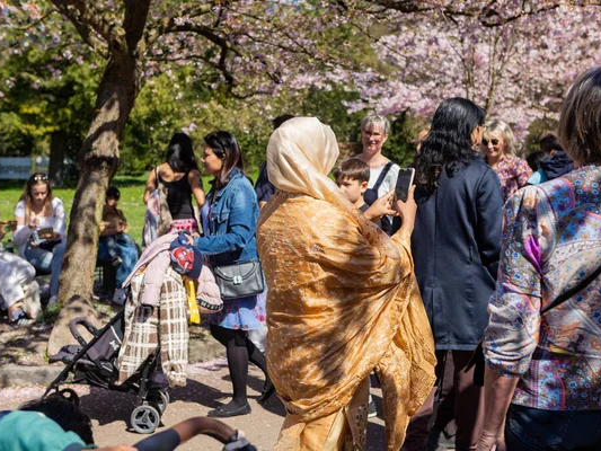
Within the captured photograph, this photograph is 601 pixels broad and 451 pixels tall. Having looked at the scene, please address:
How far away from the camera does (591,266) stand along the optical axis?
7.73ft

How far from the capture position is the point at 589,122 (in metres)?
2.39

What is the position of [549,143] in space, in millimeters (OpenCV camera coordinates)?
(2268, -744, 7610)

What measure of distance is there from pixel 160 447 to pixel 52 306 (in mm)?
6250

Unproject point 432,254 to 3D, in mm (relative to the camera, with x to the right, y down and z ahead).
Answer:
(688, 150, 4358)

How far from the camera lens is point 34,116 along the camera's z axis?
3216 cm

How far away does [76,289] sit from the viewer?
7.66m

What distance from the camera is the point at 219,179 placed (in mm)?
5812

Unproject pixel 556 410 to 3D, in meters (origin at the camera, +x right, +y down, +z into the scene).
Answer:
(0.73, 0.53, 2.37)

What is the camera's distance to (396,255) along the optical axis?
3.75 m

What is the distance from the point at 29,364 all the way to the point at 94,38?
3.70 metres

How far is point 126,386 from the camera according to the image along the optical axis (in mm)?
5556

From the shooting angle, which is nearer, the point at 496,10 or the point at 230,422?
the point at 230,422

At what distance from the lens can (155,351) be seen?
547 cm

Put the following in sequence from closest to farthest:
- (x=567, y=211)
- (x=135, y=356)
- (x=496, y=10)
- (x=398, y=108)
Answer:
(x=567, y=211) < (x=135, y=356) < (x=496, y=10) < (x=398, y=108)

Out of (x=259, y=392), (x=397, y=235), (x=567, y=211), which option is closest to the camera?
(x=567, y=211)

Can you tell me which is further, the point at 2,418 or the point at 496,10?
the point at 496,10

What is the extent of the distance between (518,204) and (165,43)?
8491 millimetres

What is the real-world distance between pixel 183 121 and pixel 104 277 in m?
23.5

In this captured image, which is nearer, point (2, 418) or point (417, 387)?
point (2, 418)

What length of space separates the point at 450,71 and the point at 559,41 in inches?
96.9

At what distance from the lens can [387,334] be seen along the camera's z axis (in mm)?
3806

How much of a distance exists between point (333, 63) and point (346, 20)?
2.05 ft
